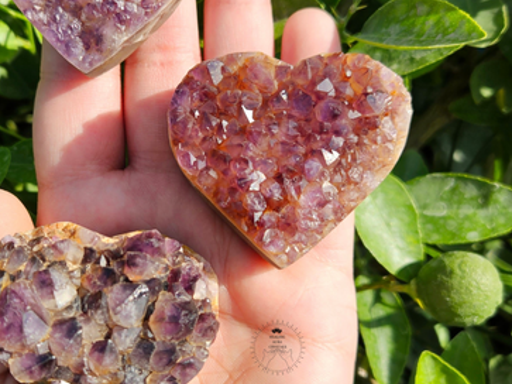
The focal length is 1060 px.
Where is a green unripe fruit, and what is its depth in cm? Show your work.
Pixel: (459, 288)
Edges: (412, 283), (502, 294)
Span in pixels = sqrt((502 - 412)**2 + (294 - 283)**2) = 91 px
True span ~ 2.3 cm
Distance = focal length * true span / span in pixels = 1060 * 2.3 / 91 = 26.8 cm
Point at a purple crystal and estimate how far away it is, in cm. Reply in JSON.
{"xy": [95, 322], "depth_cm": 25.7}
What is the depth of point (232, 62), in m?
0.264
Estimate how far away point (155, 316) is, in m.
0.255
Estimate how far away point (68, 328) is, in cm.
25.4
